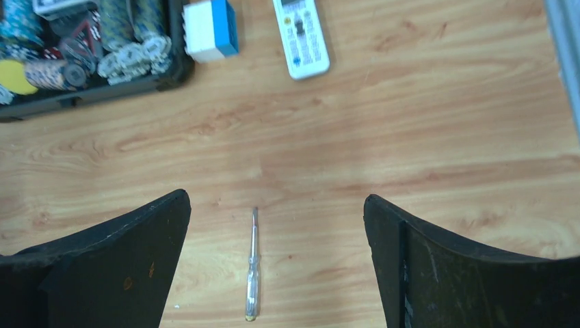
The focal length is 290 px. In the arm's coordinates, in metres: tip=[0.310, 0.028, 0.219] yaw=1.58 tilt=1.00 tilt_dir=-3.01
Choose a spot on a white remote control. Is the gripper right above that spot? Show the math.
White remote control: at (297, 14)
Where the gripper would land: (317, 196)
Offset right in the picture: about -0.019 m
Offset up in the picture: about 0.220 m
Picture right, in the arm's axes = (cos(yaw), sin(yaw)) = (cos(1.58), sin(1.58)) = (-0.009, 1.000)
Picture up, in the arm's axes = (-sin(yaw), cos(yaw)) = (-1.000, -0.009)
Move = offset right * picture right + offset up * picture up = -0.019 * (-0.009, 1.000) + 0.220 * (-1.000, -0.009) = (-0.220, -0.021) m
Goal = tip + move = (0.310, 0.028) + (-0.220, -0.021) = (0.090, 0.007) m
Distance to move = sqrt((-0.220)^2 + (-0.021)^2) = 0.221 m
Lined up (within 0.02 m)? 0.221 >= 0.02, so no
